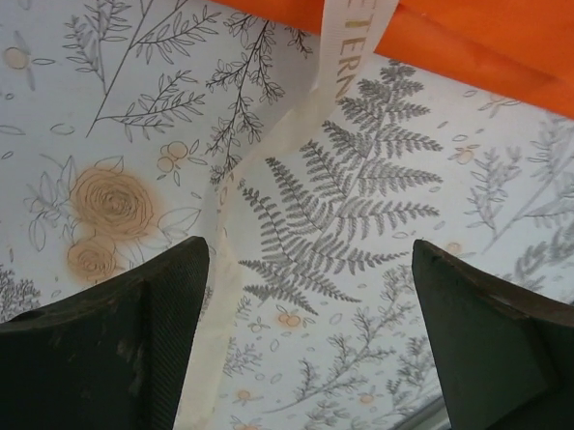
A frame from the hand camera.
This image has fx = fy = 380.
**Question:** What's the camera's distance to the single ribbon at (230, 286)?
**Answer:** about 22.5 centimetres

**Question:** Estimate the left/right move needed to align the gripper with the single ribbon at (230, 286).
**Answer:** 4.6 centimetres left

